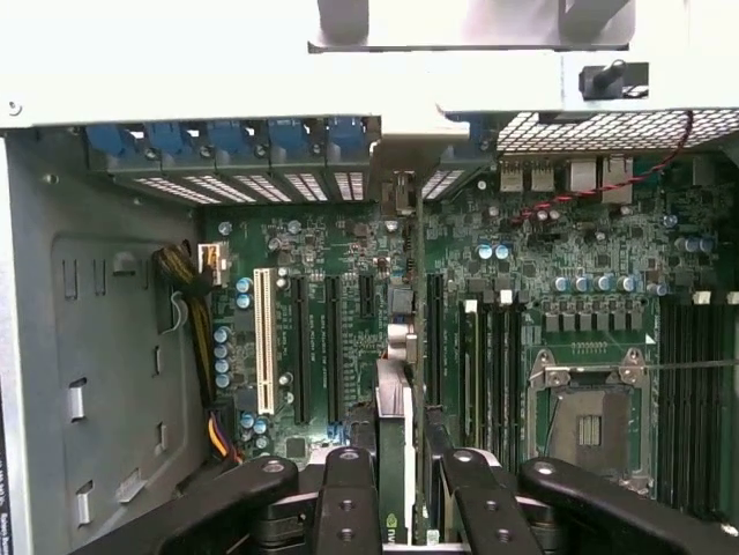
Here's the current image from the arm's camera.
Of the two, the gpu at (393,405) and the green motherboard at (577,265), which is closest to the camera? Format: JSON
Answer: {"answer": "gpu"}
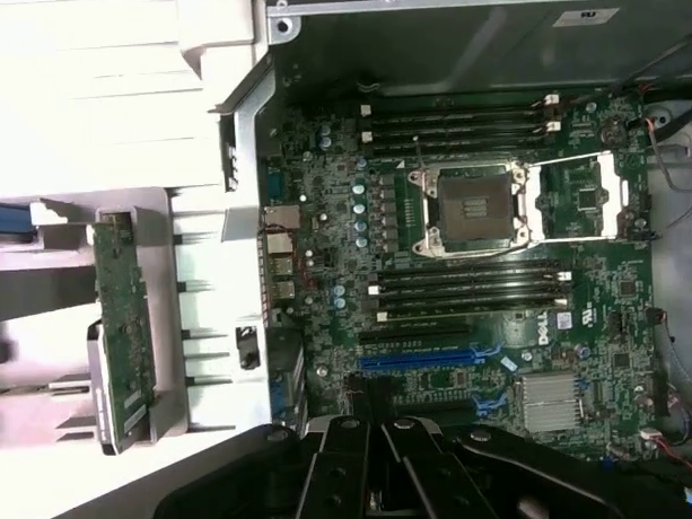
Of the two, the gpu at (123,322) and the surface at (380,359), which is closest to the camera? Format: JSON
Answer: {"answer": "gpu at (123,322)"}
